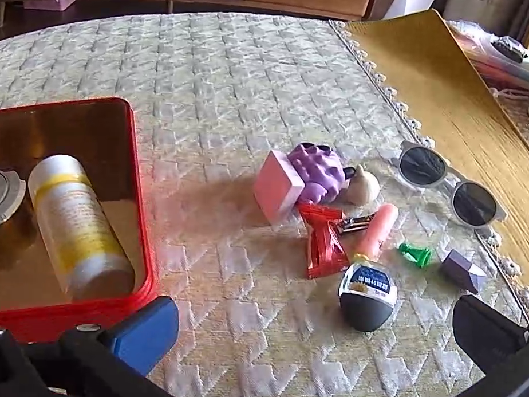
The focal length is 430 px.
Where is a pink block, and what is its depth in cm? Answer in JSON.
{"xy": [278, 184], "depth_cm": 31.8}
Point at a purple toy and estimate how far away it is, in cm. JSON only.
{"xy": [316, 163], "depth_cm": 32.3}
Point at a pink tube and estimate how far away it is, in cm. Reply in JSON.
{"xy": [376, 232], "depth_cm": 32.1}
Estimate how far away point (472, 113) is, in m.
0.558
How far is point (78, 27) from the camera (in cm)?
48.6
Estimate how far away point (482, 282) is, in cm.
32.2
